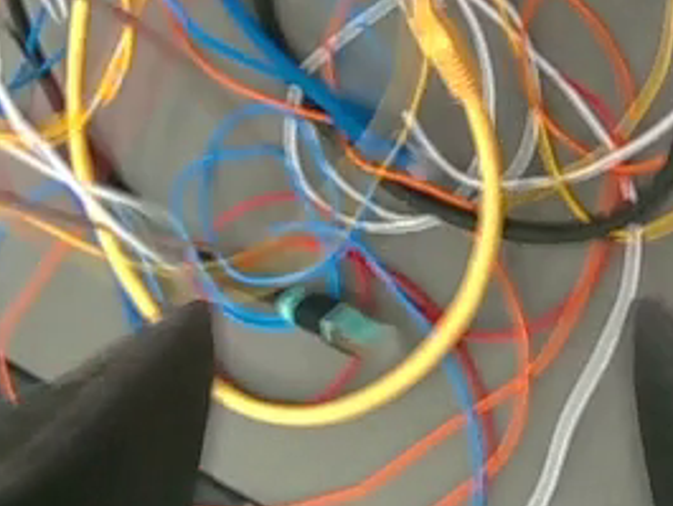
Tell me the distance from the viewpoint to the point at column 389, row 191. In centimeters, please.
About 34.2 centimeters
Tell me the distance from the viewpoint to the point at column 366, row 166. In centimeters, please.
About 34.7 centimeters
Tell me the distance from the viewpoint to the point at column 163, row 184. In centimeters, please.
About 39.2 centimeters
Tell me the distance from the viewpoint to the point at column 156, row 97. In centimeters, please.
About 39.4 centimeters
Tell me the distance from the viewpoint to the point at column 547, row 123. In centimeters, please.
About 31.8 centimeters
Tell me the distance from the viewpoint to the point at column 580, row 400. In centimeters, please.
About 31.6 centimeters
